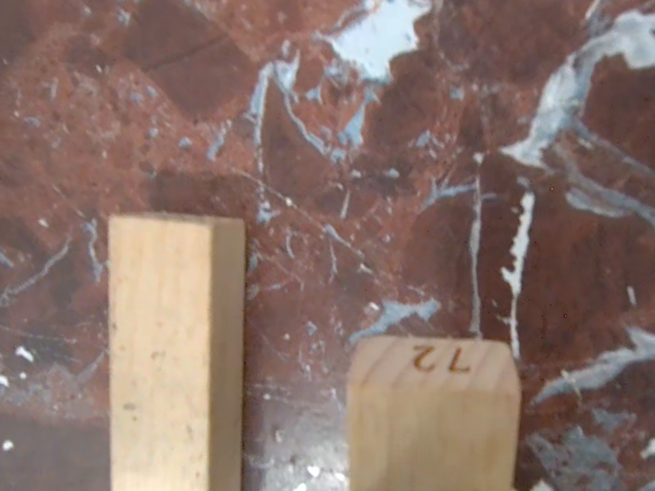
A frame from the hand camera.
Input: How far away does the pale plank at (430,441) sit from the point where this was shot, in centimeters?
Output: 7
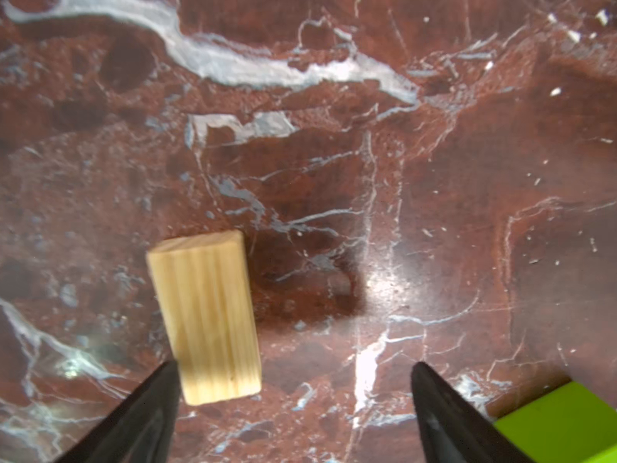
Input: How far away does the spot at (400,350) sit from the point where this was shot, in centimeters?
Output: 13
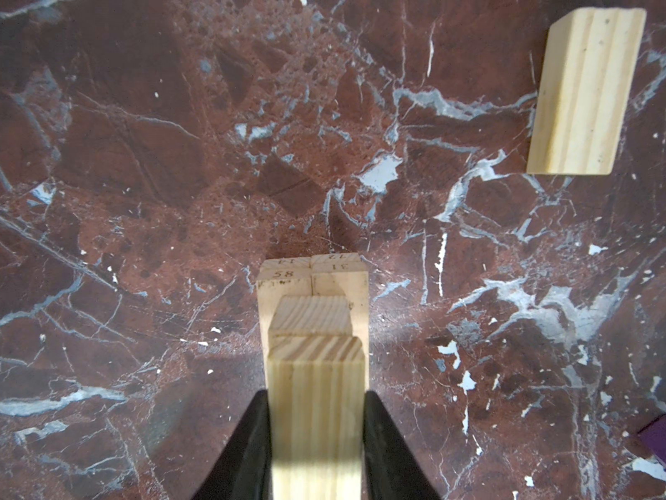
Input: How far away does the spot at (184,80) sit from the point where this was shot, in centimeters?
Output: 13
